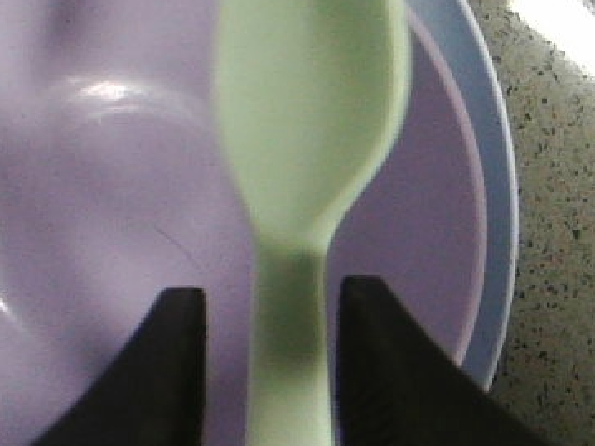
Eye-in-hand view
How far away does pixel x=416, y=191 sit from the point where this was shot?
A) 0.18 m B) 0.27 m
A)
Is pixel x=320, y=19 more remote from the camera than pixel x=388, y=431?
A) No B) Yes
B)
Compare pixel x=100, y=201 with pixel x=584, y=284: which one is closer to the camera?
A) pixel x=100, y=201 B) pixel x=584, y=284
A)
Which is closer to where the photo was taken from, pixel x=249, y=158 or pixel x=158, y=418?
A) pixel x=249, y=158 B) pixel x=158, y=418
B)
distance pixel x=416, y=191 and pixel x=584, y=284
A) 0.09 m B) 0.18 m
A)
